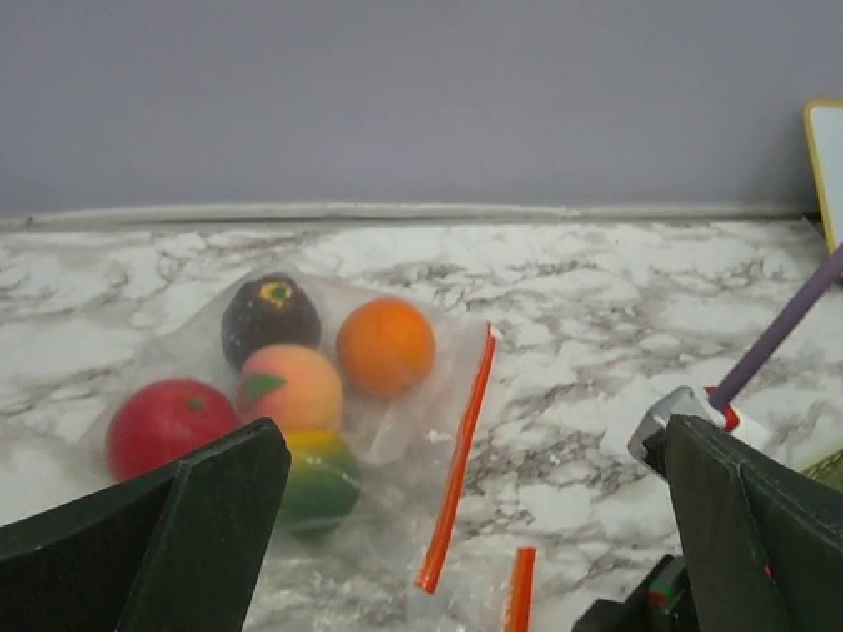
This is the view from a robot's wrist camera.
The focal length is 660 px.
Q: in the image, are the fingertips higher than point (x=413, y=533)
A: Yes.
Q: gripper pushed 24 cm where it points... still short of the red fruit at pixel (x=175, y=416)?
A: no
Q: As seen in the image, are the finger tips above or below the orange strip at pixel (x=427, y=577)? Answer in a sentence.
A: The finger tips appear above the orange strip at pixel (x=427, y=577) in the image.
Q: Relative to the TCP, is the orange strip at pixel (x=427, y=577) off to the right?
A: no
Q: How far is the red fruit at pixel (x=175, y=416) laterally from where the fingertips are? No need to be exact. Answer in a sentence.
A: The left/right gap between the gripper fingers and the red fruit at pixel (x=175, y=416) measures 20 cm left.
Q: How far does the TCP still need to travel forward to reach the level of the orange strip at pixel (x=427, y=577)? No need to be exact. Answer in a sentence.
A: Looking down the gripper's axis, the fingertips are behind the orange strip at pixel (x=427, y=577) by 5 cm.
